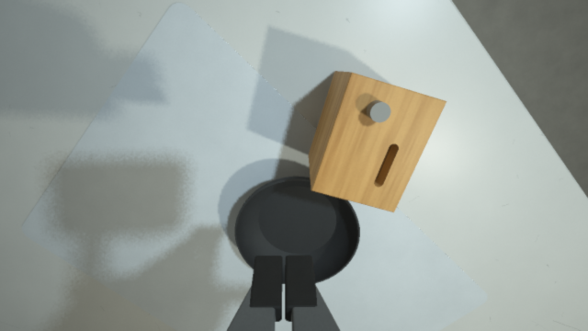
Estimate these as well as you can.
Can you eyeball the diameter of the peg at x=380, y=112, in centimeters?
1 cm
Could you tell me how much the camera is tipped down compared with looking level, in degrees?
70°
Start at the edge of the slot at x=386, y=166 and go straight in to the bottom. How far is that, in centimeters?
1 cm
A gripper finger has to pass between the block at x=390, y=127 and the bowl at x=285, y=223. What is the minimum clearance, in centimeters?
1 cm
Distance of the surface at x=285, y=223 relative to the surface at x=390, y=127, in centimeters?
13 cm
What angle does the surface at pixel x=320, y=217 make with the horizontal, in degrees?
0°
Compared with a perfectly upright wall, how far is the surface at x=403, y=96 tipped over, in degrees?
90°
